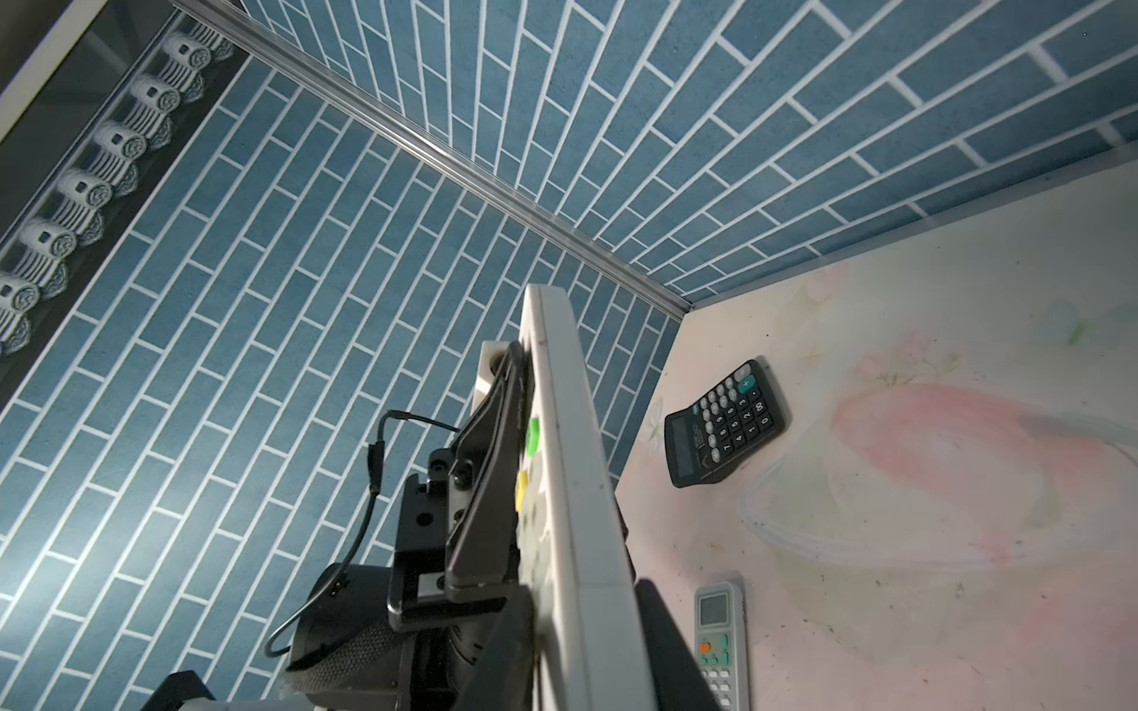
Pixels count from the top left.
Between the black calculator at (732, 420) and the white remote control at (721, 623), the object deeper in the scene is the black calculator.
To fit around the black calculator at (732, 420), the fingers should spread 0.15 m.
